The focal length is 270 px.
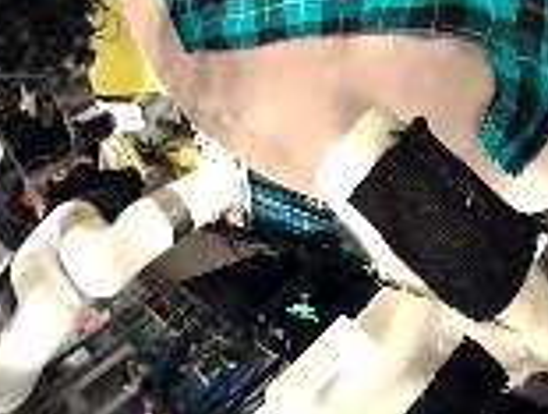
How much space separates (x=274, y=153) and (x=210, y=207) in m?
0.18

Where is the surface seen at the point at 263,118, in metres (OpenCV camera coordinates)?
(-0.014, -0.111, 0.323)

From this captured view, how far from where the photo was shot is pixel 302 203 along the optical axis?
1.485 feet

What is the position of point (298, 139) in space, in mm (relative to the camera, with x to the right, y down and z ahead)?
(30, -79, 307)

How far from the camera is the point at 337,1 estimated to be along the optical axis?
0.19 metres

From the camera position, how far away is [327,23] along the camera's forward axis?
20.5 cm

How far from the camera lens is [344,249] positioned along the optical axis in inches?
17.47

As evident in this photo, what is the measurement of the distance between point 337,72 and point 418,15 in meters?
0.10

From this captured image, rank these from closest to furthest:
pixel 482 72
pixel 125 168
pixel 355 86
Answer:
1. pixel 482 72
2. pixel 355 86
3. pixel 125 168

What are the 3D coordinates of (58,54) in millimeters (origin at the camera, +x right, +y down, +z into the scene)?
(-179, -115, 155)

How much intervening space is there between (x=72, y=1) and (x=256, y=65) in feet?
0.68

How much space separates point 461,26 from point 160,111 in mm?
1505

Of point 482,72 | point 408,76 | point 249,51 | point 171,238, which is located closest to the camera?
point 482,72

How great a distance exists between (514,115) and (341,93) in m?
0.16

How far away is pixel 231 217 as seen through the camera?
57.1 centimetres

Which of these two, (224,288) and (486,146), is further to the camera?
(224,288)

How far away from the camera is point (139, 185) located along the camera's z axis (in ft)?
4.86

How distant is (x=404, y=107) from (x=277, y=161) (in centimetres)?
17.5

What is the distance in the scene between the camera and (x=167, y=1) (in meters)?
0.30

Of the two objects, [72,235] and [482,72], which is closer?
[482,72]

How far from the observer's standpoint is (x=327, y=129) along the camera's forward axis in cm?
27.8

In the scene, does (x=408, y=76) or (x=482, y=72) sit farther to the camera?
(x=408, y=76)

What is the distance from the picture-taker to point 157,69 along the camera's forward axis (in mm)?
404
